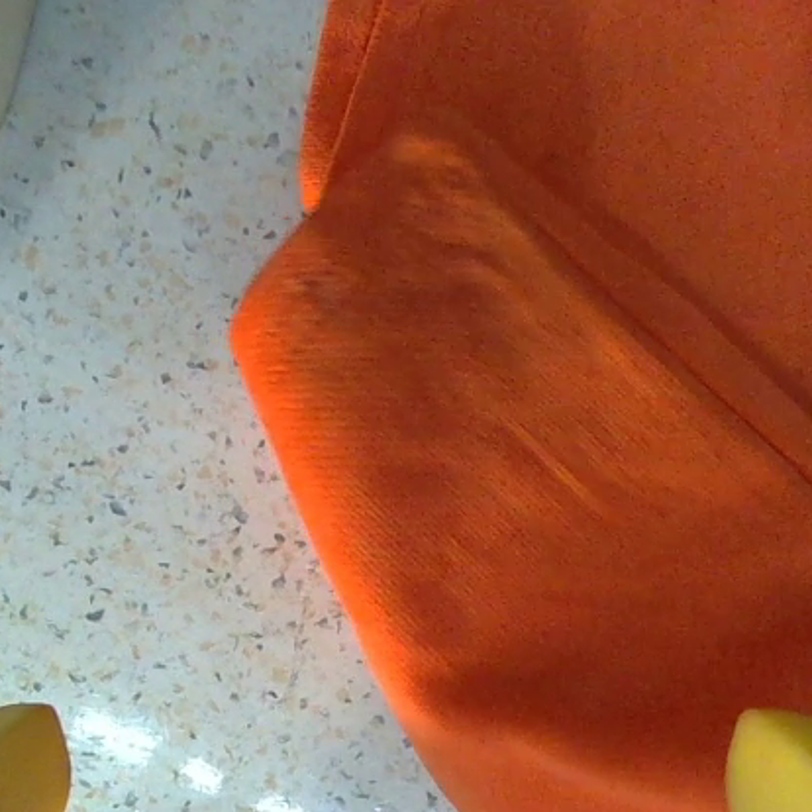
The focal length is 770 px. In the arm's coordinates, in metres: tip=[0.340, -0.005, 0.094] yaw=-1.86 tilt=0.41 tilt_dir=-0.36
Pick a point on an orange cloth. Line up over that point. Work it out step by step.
Orange cloth: at (624, 348)
Going straight down, the gripper lands at: (386, 624)
Offset right in the picture: about 0.050 m
Offset up in the picture: about 0.054 m
Picture right, in the arm's axes = (cos(yaw), sin(yaw)) = (cos(-1.86), sin(-1.86)) = (-0.285, -0.958)
Picture up, in the arm's axes = (-sin(yaw), cos(yaw)) = (0.958, -0.285)
Move = offset right * picture right + offset up * picture up = 0.050 * (-0.285, -0.958) + 0.054 * (0.958, -0.285) = (0.037, -0.063) m
Goal = tip + move = (0.340, -0.005) + (0.037, -0.063) = (0.377, -0.068) m
Length of the move = sqrt(0.037^2 + (-0.063)^2) = 0.073 m
Lined up before the move (within 0.02 m)? 0.073 >= 0.02, so no
